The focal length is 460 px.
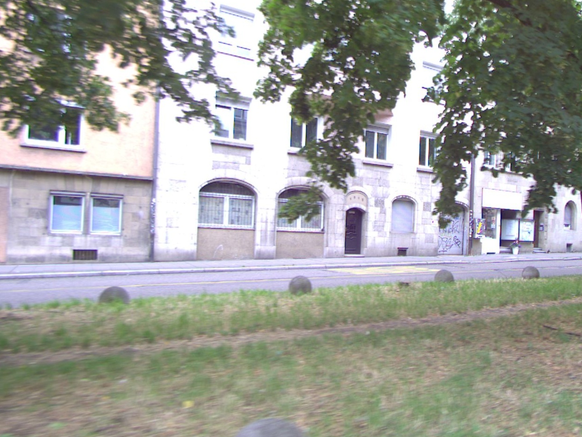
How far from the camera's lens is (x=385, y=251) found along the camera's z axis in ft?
71.2

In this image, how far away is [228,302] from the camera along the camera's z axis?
7918 mm

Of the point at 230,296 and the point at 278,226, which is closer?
the point at 230,296

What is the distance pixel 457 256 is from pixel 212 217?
1143 cm

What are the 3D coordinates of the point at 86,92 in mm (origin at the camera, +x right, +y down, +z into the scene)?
(-2613, -1562, 6340)

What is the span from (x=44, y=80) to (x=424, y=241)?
63.2 feet

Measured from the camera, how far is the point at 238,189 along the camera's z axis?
63.6 feet

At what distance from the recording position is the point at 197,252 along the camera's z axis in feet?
60.3

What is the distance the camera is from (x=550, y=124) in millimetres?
4482

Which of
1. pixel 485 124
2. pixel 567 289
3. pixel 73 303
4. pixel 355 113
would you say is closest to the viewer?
pixel 485 124

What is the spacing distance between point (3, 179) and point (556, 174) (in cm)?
1609

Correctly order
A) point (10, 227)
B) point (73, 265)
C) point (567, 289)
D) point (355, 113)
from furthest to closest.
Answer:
1. point (10, 227)
2. point (73, 265)
3. point (567, 289)
4. point (355, 113)

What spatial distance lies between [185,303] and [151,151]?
11.1m

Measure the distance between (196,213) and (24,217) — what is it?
5.46m

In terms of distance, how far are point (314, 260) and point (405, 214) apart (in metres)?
7.15

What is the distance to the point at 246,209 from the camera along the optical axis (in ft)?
63.4

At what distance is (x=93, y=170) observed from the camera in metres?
16.5

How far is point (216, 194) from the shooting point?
61.9ft

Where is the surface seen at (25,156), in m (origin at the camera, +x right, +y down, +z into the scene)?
(-8.46, -1.92, 15.99)

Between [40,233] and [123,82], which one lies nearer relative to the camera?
[123,82]

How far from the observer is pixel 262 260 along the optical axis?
1708 centimetres

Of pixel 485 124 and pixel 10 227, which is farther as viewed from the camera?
pixel 10 227

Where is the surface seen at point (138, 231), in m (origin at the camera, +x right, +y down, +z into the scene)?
(-5.38, 0.47, 17.26)
